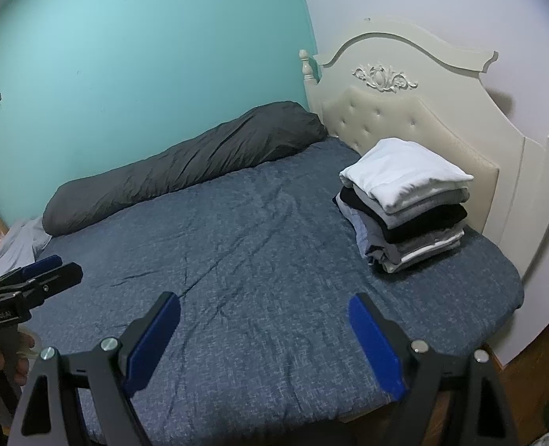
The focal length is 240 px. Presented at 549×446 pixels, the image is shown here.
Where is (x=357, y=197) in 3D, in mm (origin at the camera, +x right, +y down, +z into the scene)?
(208, -64, 588)

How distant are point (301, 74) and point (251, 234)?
108.5 centimetres

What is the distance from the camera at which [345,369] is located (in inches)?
14.60

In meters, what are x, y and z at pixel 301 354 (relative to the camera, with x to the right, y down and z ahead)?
(0.054, 0.253, 0.422)

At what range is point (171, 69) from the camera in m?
1.098

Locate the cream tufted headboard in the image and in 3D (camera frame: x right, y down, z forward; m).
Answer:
[416,117], at (0.450, -0.337, 0.626)

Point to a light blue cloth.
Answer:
[18,243]

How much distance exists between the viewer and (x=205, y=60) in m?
1.121

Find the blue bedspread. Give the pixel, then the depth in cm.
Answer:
(250, 243), 75.5 cm

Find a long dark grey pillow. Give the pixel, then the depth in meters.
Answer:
(183, 164), 1.168 meters

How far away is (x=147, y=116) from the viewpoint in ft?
3.939

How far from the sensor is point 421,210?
409mm

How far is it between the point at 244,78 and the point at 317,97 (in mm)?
436

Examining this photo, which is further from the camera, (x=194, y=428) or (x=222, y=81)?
(x=222, y=81)

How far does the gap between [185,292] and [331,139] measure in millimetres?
1033

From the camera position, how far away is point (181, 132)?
4.278 ft

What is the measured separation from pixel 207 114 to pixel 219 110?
0.239 feet

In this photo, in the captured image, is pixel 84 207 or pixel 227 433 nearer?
pixel 227 433

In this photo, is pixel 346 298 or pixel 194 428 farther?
pixel 346 298

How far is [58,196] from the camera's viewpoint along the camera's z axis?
1.055 meters

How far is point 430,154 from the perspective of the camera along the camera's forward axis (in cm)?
46.5
